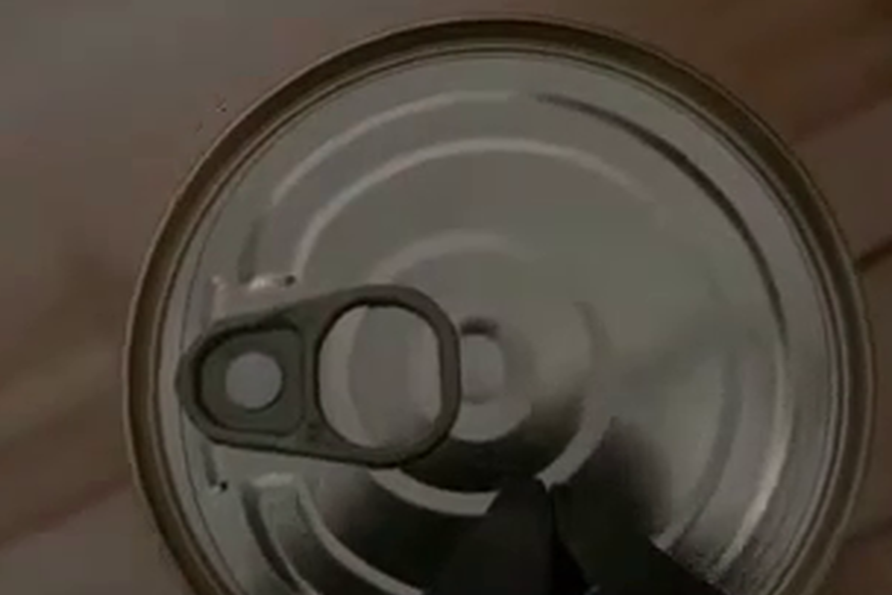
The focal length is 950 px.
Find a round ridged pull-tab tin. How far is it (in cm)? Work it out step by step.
Pixel: (503, 165)
Edges: (126, 400), (854, 284)
Size in pixels = √((854 - 126)² + (400 - 284)²) = 737 px
Real size ≈ 9.5 cm
Depth = focal length × real size / size in pixels = 950 × 9.5 / 737 = 12.2 cm
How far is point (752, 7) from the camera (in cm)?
14.0
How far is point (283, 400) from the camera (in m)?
0.121
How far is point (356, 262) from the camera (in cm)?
12.3
